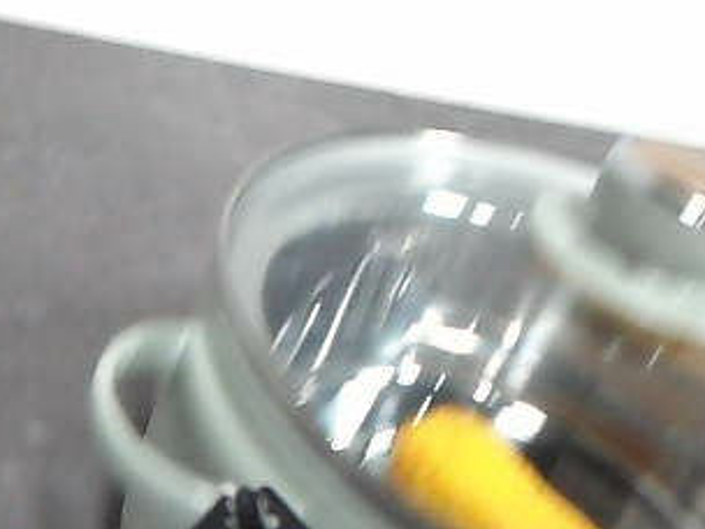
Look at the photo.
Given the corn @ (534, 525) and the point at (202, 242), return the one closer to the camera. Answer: the corn @ (534, 525)
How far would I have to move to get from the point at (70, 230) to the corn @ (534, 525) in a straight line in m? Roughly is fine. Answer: about 0.31 meters
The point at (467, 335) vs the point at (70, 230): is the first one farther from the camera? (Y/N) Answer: N
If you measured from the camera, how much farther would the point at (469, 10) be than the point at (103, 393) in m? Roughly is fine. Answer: about 0.61 meters
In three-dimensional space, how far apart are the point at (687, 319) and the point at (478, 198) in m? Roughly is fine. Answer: about 0.13 meters
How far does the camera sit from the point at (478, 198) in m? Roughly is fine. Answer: about 0.40 meters
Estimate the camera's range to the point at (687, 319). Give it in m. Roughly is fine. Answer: about 0.28 meters
